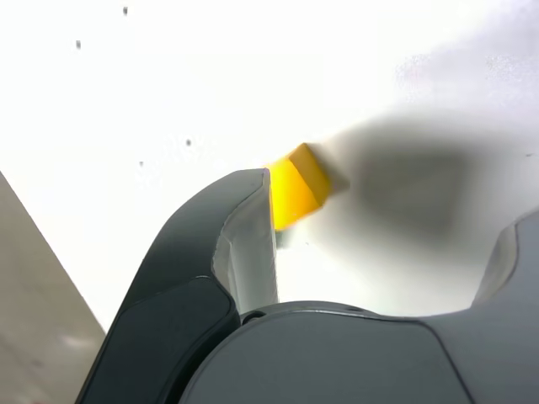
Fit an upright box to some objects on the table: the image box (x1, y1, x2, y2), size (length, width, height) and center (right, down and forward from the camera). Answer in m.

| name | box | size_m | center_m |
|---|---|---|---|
| yellow cube | [267, 143, 330, 231] | [0.040, 0.040, 0.041] | [0.017, -0.014, 0.236] |

